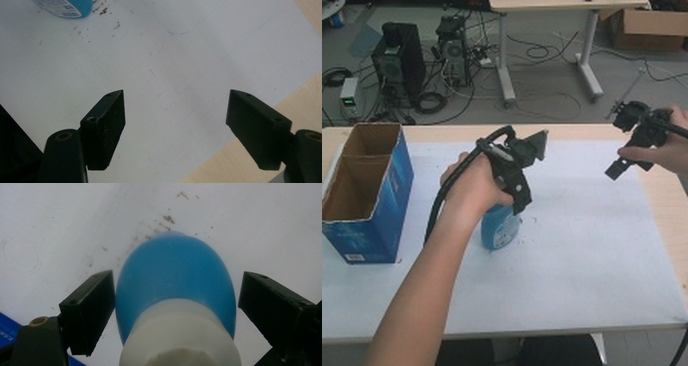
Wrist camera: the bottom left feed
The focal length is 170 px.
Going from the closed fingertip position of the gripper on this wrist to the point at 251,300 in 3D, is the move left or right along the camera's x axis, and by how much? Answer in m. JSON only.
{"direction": "right", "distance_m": 0.042}

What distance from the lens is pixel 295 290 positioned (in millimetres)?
227

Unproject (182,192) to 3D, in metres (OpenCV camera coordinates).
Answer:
(0.027, -0.101, 0.204)

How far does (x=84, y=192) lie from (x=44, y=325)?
0.649 ft

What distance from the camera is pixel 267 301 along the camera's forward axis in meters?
0.081

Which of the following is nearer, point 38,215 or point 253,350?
point 38,215

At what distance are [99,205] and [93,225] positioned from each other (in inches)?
1.10

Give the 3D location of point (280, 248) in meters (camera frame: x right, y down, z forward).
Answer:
(0.157, -0.034, 0.214)

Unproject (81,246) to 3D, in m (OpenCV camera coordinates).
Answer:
(-0.109, -0.038, 0.225)

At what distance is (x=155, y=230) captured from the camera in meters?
0.216

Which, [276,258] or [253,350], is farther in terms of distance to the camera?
[253,350]

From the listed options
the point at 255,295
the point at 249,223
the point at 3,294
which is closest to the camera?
the point at 255,295

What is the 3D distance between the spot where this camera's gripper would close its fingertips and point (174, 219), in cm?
12.5

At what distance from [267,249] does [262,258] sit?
1.2 centimetres

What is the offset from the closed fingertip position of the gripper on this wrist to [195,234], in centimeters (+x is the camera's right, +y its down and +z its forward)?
(3.5, -6.0, 10.1)

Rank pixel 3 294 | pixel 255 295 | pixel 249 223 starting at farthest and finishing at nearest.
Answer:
pixel 3 294 → pixel 249 223 → pixel 255 295

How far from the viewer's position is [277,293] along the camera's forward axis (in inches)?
2.92

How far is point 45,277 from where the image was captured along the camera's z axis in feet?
0.780

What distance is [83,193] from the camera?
20.9 centimetres

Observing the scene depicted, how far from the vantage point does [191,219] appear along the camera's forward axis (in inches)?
8.30

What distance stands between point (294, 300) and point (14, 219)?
307 mm

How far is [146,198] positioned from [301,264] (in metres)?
0.221

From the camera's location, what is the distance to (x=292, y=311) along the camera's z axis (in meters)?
0.066

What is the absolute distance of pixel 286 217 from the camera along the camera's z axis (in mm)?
205

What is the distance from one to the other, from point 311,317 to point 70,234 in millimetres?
251

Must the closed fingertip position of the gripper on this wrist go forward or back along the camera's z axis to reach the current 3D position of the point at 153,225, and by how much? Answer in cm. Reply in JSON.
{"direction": "forward", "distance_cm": 10.1}

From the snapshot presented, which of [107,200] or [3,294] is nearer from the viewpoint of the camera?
[107,200]
